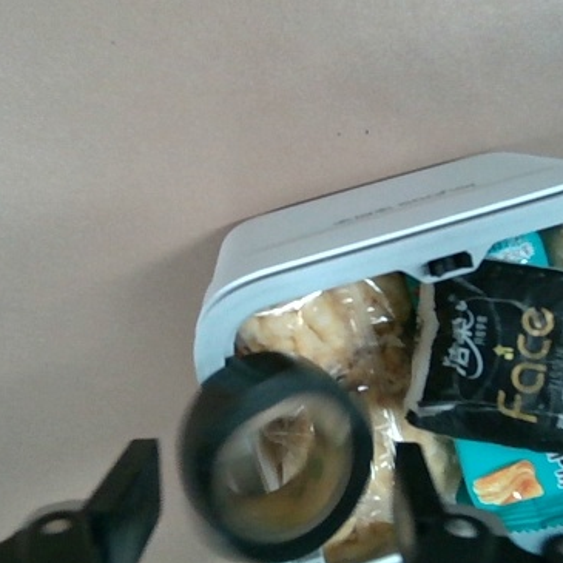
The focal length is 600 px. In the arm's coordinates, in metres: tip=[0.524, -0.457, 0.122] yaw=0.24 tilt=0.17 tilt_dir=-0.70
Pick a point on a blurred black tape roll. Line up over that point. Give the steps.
Blurred black tape roll: pixel (272, 460)
Spot straight below the gripper: (274, 494)
Offset right in the picture ≈ 0.000 m
Offset up in the picture ≈ 0.012 m
Picture right, in the arm's axes = (cos(yaw), sin(yaw)) = (cos(0.24), sin(0.24)) = (0.971, 0.238)
Picture up, in the arm's axes = (-sin(yaw), cos(yaw)) = (-0.238, 0.971)
Move = offset right × picture right + offset up × picture up = 0.000 × (0.971, 0.238) + 0.012 × (-0.238, 0.971) = (-0.003, 0.012) m
New position = tip + move = (0.524, -0.457) + (-0.003, 0.012) = (0.521, -0.445) m
Length of the move = √((-0.003)² + 0.012²) = 0.012 m
Lined up already (within 0.02 m)? 0.012 < 0.02, so yes
